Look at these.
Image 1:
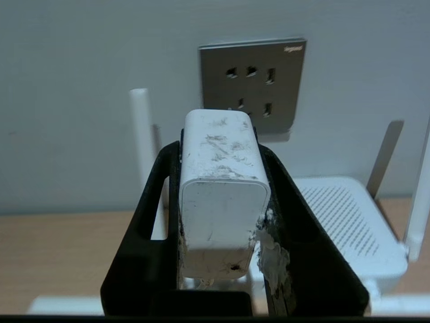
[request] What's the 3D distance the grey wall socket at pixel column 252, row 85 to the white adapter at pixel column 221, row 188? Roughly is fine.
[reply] Looks like 18 cm.
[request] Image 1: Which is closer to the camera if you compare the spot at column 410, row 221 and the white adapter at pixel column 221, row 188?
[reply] I'd say the white adapter at pixel column 221, row 188.
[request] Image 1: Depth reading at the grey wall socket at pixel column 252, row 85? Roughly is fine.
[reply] That's 25 cm.
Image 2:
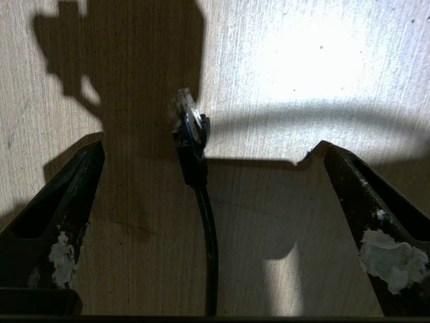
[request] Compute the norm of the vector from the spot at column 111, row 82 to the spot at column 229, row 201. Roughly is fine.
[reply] I get 8 cm.
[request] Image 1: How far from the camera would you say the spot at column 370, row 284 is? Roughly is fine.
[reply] 26 cm, roughly.
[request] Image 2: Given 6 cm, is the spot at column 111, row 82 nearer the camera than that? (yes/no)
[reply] no
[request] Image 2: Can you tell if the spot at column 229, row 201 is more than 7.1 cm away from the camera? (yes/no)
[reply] yes
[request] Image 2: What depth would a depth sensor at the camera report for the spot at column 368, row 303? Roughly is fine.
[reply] Somewhere near 17 cm.
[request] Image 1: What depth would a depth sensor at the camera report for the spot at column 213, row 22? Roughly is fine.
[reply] Maybe 22 cm.
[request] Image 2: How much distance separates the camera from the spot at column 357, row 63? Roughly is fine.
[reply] I'd say 13 cm.
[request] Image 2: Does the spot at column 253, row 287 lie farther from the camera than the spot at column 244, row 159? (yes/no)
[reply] yes
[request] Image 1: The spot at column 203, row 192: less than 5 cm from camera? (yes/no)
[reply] no
